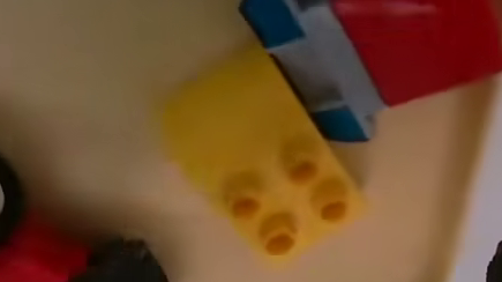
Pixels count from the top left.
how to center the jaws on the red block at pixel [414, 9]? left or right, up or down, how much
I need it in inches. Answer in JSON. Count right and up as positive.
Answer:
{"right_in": 0.8, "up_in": 1.9}
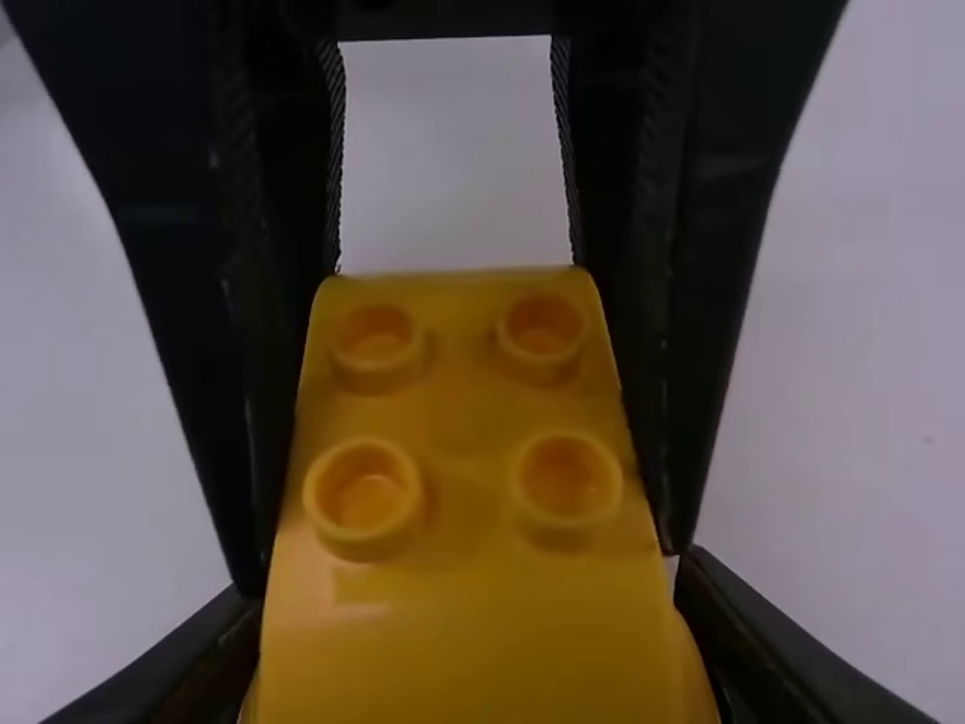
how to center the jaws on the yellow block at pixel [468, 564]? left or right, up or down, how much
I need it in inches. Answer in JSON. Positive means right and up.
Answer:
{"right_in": -0.1, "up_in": 1.4}
